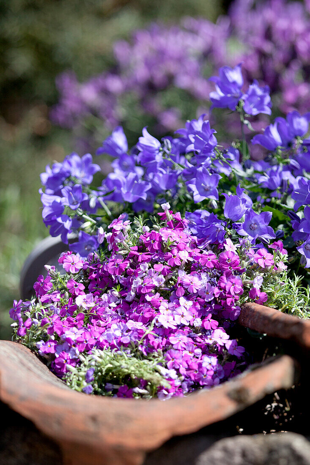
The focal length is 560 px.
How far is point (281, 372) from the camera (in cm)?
38.0
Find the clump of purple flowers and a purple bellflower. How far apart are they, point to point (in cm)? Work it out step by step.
Clump of purple flowers: pixel (146, 310), depth ≈ 45.8 cm
Purple bellflower: pixel (227, 88), depth ≈ 55.3 cm
Difference across the image ≈ 22.3 cm
Depth difference = 55.3 - 45.8 = 9.5 cm
Distance = √(difference across the image² + depth difference²) = √(22.3² + 9.5²) = 24.2 cm
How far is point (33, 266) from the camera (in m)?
0.645
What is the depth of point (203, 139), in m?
0.519
